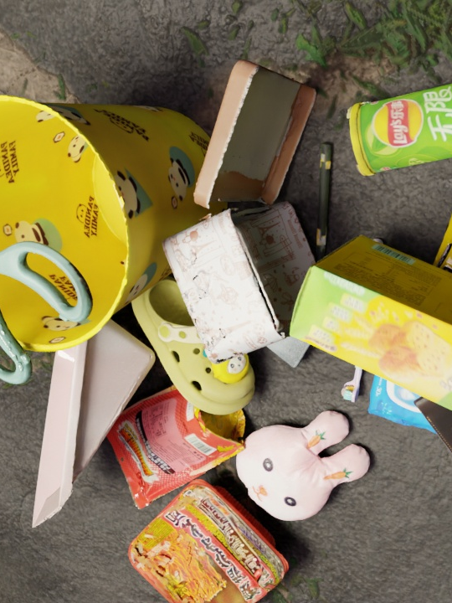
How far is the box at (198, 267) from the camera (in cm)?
74.8
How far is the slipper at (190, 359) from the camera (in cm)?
88.2
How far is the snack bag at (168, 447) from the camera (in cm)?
97.1
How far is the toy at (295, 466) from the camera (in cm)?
91.4
